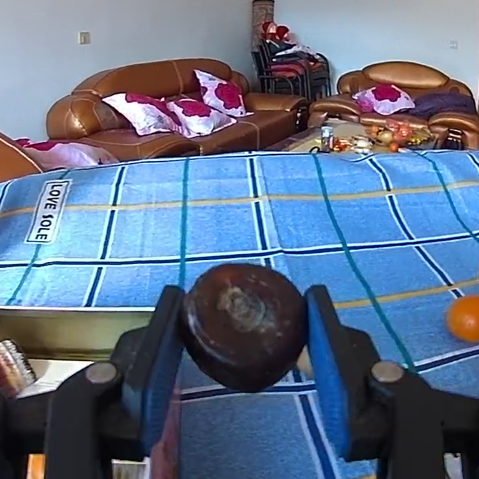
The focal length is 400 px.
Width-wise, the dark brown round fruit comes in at 3.5 cm.
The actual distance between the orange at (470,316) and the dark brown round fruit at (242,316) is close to 22.1 cm.
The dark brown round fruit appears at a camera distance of 10.4 cm.
